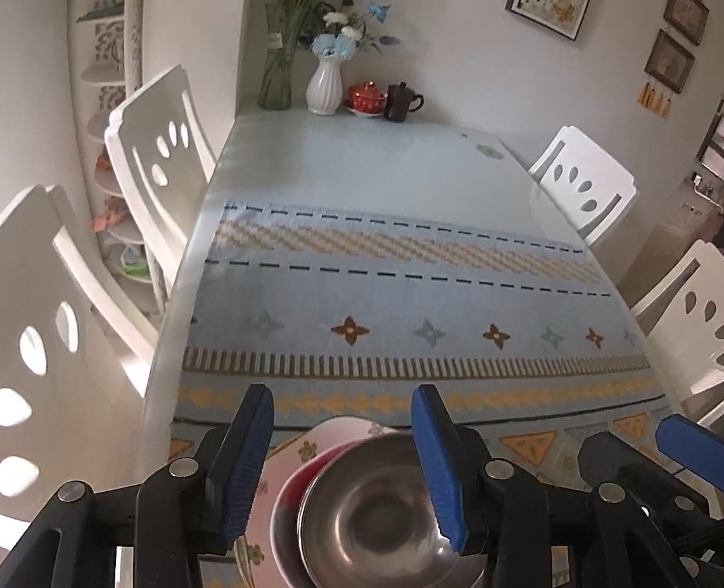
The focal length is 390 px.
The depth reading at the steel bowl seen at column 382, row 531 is 21.7 centimeters.
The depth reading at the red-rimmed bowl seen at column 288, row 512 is 20.0 centimeters.
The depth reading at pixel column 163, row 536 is 5.6 centimeters.
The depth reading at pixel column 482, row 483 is 7.4 centimeters.
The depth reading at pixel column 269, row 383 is 37.5 centimeters.
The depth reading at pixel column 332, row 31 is 79.5 centimeters.
